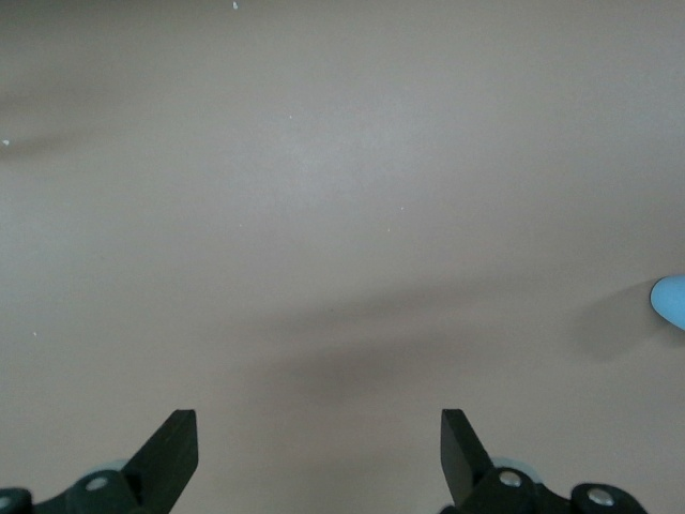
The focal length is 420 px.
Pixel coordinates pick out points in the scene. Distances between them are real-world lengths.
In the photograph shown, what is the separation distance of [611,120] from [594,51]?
0.081 meters

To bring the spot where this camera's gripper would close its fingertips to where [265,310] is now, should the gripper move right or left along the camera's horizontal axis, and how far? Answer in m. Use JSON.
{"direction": "left", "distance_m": 0.091}

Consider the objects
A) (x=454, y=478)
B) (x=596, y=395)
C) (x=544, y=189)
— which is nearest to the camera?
(x=454, y=478)

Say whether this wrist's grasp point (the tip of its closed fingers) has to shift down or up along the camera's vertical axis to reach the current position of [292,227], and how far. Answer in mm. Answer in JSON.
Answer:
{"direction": "up", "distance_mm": 104}

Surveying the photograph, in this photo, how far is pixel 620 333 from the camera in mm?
523

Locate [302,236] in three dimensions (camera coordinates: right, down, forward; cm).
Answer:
(-5.4, -3.2, 51.4)

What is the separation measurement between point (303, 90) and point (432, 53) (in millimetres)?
158

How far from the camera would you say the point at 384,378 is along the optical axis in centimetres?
53.6

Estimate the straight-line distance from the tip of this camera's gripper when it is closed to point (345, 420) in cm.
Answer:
40.8

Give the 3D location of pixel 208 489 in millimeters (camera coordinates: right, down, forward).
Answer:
(-188, 311, 561)

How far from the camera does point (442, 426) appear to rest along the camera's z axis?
5.77 inches

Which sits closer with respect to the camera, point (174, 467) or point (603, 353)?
point (174, 467)

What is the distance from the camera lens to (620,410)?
1.756 feet

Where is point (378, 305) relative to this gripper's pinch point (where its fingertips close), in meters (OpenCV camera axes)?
(0.051, -0.007, 0.360)

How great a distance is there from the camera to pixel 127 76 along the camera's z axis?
493mm

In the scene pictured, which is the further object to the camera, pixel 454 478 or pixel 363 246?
pixel 363 246

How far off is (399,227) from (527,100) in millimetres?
212

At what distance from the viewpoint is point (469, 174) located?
500 millimetres

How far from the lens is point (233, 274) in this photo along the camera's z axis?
0.522 meters

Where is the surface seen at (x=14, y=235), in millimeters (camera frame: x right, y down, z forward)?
(-420, -34, 521)

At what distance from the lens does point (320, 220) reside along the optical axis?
511mm

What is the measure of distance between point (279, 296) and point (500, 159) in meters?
0.318

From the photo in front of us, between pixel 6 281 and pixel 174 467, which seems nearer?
pixel 174 467

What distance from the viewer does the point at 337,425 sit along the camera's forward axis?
1.791ft

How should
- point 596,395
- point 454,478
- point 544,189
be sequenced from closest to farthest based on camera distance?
point 454,478 → point 544,189 → point 596,395

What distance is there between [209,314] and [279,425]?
0.174 metres

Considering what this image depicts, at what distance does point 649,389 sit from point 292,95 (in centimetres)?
58.3
